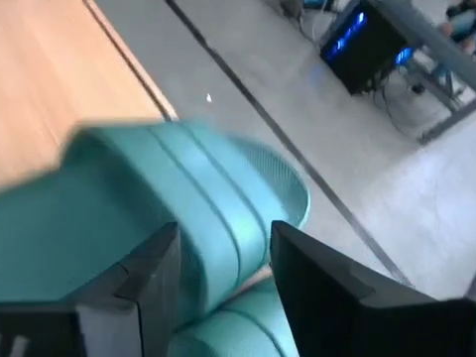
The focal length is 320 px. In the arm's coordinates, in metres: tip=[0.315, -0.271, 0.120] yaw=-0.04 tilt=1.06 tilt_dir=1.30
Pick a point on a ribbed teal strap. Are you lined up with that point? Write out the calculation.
Ribbed teal strap: pixel (200, 200)
Where the gripper would land, going straight down: (213, 252)
Offset right in the picture ≈ -0.007 m
Offset up in the picture ≈ 0.020 m
Picture right, in the arm's axes = (cos(yaw), sin(yaw)) = (cos(-0.04), sin(-0.04)) = (0.999, -0.040)
Picture up, in the arm's axes = (-sin(yaw), cos(yaw)) = (0.040, 0.999)
Move = offset right × picture right + offset up × picture up = -0.007 × (0.999, -0.040) + 0.020 × (0.040, 0.999) = (-0.006, 0.020) m
Target = tip + move = (0.315, -0.271) + (-0.006, 0.020) = (0.309, -0.251) m
Length of the move = √((-0.006)² + 0.020²) = 0.021 m
Lined up (within 0.02 m)? 0.021 ≥ 0.02, so no
